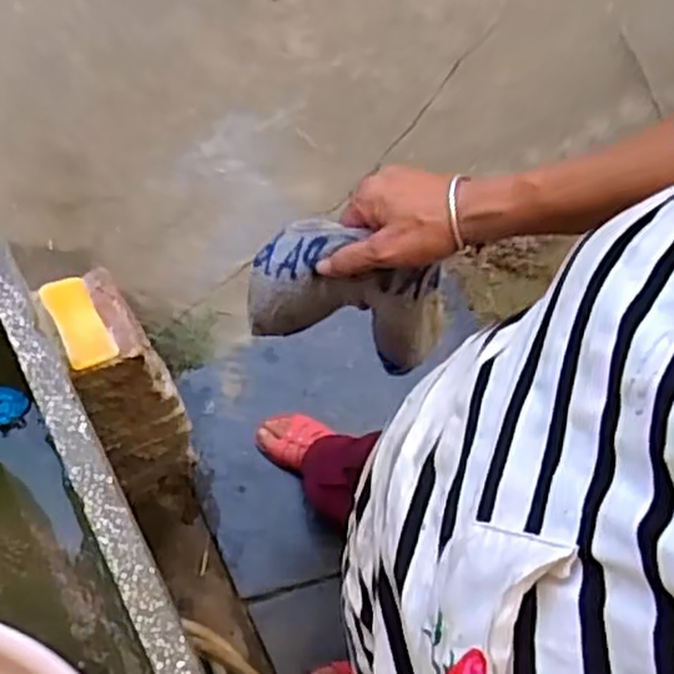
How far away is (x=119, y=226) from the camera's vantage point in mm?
1690

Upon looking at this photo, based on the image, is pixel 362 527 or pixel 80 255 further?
pixel 80 255

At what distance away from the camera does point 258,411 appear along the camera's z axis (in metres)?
1.47

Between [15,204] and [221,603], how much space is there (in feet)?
3.06

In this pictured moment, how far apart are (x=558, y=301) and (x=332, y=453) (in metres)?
0.97

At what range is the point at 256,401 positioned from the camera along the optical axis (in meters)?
1.48

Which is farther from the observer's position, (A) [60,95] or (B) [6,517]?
(A) [60,95]

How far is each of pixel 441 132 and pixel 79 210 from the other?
2.475 feet

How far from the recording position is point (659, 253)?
0.34 metres

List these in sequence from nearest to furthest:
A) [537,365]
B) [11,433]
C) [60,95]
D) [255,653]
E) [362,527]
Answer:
[537,365] < [362,527] < [11,433] < [255,653] < [60,95]

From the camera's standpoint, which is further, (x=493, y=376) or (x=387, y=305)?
(x=387, y=305)

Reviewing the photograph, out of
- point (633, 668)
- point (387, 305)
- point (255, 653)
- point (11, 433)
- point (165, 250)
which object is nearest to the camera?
point (633, 668)

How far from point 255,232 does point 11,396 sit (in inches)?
36.82

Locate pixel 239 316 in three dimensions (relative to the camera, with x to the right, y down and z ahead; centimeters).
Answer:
(-19.1, -3.6, 155.7)

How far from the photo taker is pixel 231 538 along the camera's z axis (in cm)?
135.9

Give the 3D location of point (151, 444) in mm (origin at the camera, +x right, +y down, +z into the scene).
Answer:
(-261, 152, 1110)

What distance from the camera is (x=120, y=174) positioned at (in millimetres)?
1730

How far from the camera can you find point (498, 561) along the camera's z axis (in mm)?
310

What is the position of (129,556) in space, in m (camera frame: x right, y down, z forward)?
(-0.135, 0.142, 0.502)

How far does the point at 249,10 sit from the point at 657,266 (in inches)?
67.78

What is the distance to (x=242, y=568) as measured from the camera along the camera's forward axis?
1.35m

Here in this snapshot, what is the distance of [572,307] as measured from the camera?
1.156ft

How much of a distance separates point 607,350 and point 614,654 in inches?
4.44
